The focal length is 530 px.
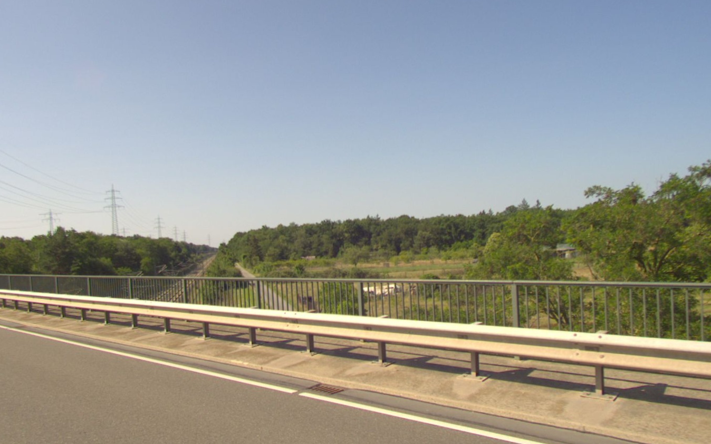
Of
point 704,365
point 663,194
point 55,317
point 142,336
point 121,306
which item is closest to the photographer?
point 704,365

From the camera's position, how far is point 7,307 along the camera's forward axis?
17.5 m

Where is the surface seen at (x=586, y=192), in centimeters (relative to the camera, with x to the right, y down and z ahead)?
(532, -63, 1266)

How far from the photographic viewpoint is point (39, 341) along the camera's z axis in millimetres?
10051

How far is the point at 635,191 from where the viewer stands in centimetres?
1188

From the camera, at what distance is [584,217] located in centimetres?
1336

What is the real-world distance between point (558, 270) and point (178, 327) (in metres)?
10.4

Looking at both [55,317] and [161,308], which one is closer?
[161,308]

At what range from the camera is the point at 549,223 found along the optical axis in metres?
15.1

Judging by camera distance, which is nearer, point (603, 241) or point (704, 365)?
point (704, 365)

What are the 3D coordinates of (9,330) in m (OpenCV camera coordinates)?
(-8.42, 2.55, 12.10)

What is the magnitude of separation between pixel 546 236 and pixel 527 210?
963mm

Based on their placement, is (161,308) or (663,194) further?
(663,194)

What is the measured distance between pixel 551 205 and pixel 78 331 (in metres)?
12.6

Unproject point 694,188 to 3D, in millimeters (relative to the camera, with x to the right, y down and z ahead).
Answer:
(6774, -627, 11130)

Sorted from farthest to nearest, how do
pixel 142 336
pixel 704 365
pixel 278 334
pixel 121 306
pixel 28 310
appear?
pixel 28 310 → pixel 121 306 → pixel 142 336 → pixel 278 334 → pixel 704 365

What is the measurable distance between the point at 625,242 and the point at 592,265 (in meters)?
2.75

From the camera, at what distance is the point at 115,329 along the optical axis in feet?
36.4

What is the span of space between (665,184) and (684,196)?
529mm

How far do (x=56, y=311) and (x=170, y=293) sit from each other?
639 centimetres

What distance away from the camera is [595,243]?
39.6 feet

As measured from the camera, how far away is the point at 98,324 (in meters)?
11.9

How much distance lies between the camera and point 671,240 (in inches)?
449
